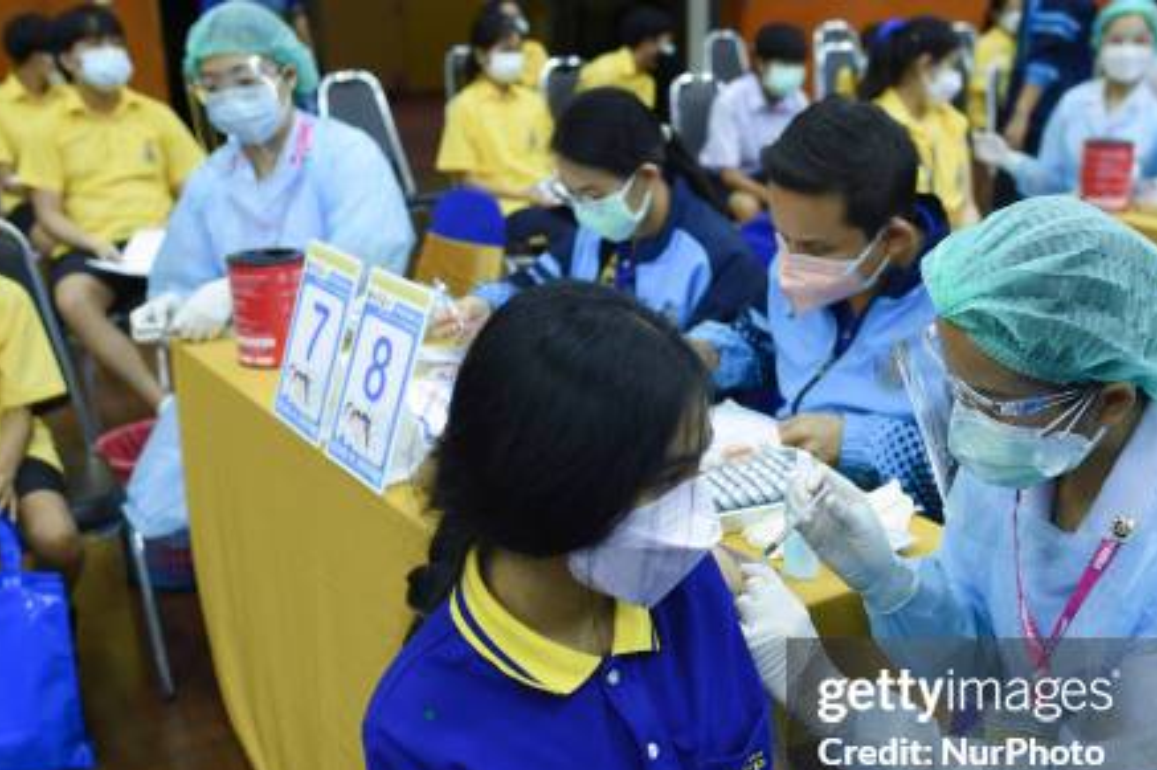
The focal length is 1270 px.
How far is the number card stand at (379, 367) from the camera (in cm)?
172.5
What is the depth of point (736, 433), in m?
1.884
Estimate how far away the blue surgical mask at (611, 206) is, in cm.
237.9
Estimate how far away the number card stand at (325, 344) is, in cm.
192.8
